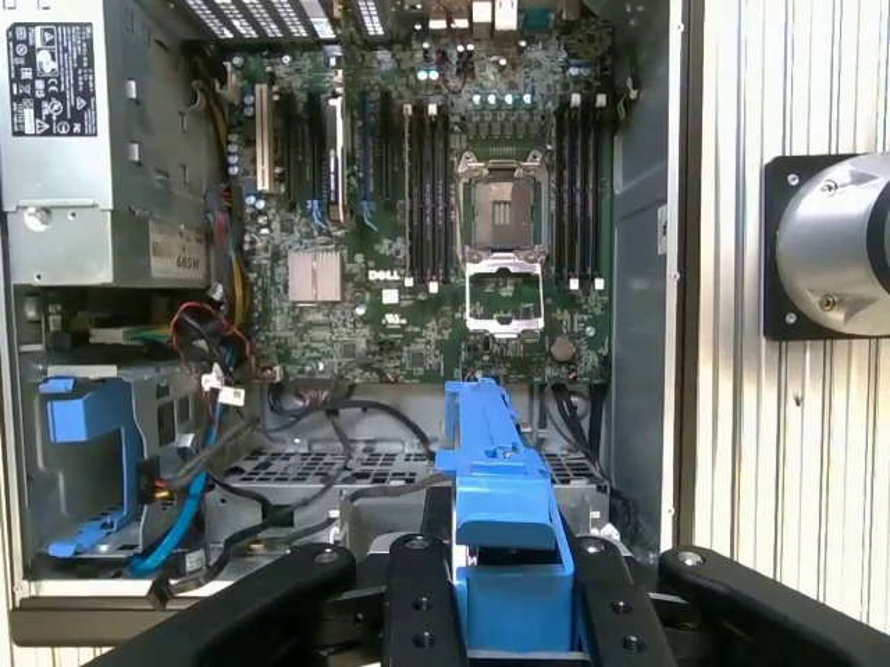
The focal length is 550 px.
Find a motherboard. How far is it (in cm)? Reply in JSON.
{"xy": [422, 177], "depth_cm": 46.1}
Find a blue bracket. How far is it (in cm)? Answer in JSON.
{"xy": [518, 607], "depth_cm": 10.2}
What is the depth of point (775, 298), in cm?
48.4
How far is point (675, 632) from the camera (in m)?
0.106
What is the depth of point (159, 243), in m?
0.377
